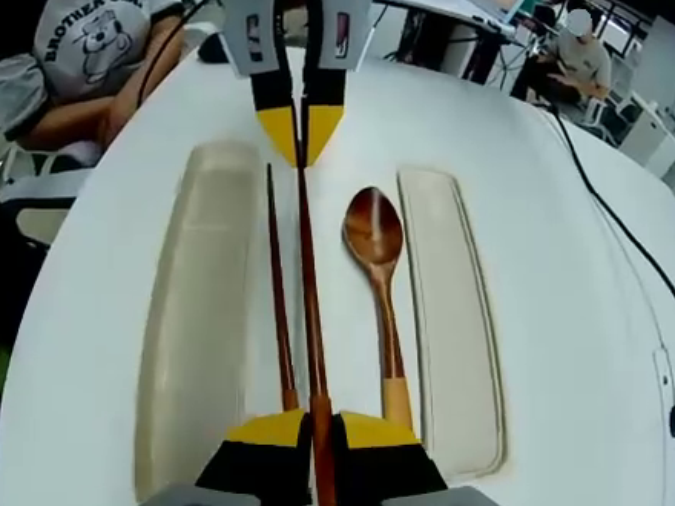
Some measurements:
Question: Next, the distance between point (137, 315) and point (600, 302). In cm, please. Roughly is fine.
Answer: Roughly 38 cm

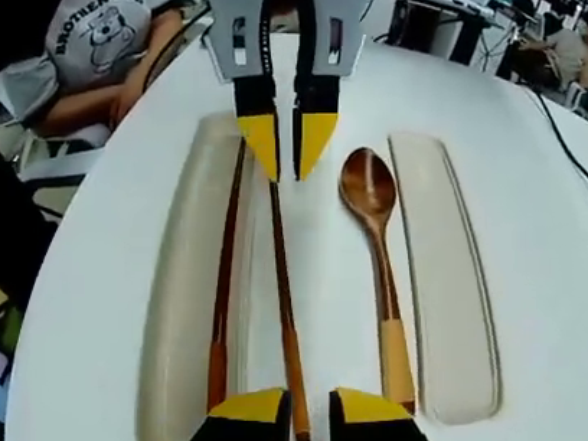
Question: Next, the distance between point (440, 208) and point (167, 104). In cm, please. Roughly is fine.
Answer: Roughly 28 cm

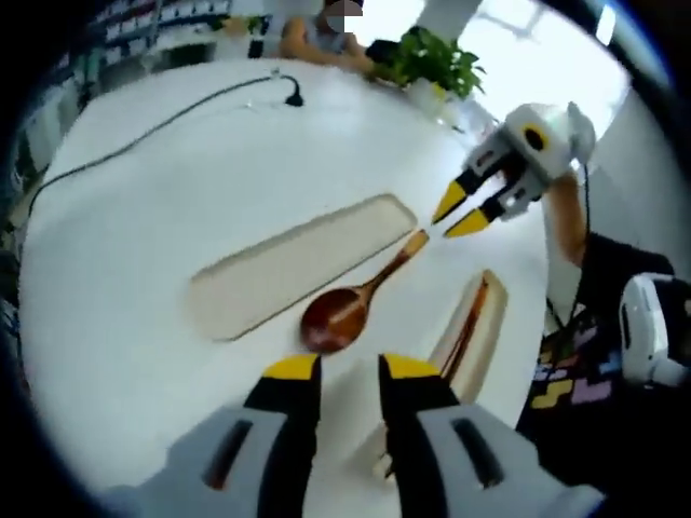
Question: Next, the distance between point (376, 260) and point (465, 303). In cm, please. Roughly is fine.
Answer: Roughly 11 cm

